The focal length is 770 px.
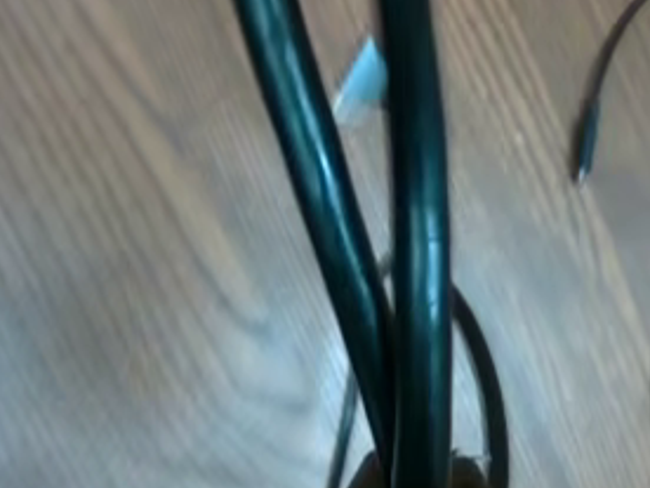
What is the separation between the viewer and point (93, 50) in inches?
12.46

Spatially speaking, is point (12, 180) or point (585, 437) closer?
point (12, 180)

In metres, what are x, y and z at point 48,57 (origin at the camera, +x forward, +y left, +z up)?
(0.314, 0.106, 0.073)

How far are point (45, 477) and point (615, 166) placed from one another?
0.918 ft

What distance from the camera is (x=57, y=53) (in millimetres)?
314

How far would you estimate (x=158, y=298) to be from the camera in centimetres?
32.0

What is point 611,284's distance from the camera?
0.352 meters

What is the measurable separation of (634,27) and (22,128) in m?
0.278

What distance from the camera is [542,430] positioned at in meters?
0.346

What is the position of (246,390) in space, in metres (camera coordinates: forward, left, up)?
(0.325, 0.031, -0.060)

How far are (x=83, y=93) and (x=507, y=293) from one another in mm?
198

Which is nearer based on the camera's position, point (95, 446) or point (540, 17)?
point (95, 446)

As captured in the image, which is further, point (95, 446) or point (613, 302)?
point (613, 302)

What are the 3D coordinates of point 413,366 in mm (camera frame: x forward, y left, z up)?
(87, -10, -14)

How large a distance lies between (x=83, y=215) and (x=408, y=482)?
25.9cm

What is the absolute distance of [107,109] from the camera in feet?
1.040

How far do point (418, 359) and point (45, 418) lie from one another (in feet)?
0.851

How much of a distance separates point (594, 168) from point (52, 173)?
236mm

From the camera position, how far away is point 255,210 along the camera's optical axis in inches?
12.84

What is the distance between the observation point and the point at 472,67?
13.47 inches

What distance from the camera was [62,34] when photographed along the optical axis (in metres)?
0.315
